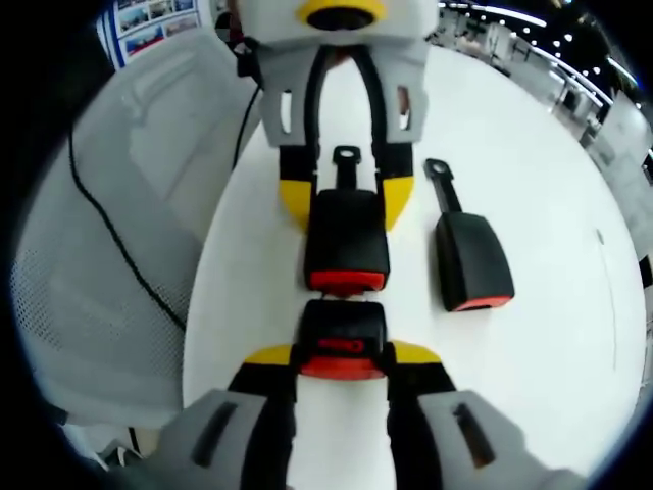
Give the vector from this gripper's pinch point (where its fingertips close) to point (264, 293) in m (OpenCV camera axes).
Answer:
(-0.053, -0.031, 0.020)

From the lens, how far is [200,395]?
0.358ft

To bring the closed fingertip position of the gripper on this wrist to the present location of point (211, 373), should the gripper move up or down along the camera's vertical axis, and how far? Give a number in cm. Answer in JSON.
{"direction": "down", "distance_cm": 2.6}

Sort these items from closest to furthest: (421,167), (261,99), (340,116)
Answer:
(261,99) < (421,167) < (340,116)

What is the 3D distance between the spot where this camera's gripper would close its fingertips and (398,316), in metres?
0.04

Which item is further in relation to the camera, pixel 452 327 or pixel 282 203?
pixel 282 203

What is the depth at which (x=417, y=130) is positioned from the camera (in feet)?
0.34

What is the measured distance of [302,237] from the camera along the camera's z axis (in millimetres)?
165

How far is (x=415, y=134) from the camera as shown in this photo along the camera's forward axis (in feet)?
0.34

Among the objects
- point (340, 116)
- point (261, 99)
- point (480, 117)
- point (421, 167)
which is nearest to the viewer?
point (261, 99)

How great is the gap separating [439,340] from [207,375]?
16.6 cm

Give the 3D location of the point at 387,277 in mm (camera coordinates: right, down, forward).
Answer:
(31, 15, 121)

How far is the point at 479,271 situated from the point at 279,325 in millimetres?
135

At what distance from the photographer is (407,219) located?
0.17 m

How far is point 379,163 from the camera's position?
119 millimetres

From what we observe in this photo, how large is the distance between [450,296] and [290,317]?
0.11 m

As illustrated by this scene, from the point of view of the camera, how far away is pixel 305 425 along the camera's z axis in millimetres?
104

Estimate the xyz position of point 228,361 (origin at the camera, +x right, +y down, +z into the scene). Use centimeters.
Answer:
(-7.3, 7.8, 12.3)

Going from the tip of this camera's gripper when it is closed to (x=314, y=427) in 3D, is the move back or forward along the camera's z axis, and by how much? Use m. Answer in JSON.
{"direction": "back", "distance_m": 0.022}

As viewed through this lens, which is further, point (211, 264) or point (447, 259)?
point (211, 264)

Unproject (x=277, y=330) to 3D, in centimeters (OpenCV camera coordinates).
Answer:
(-3.8, 5.3, 13.4)

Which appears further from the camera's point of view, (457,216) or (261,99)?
(457,216)

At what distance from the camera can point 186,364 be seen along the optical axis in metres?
0.12

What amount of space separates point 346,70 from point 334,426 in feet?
1.85

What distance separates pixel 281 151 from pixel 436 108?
0.998 feet

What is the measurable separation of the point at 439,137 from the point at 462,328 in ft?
0.74

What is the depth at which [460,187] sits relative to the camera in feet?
0.61
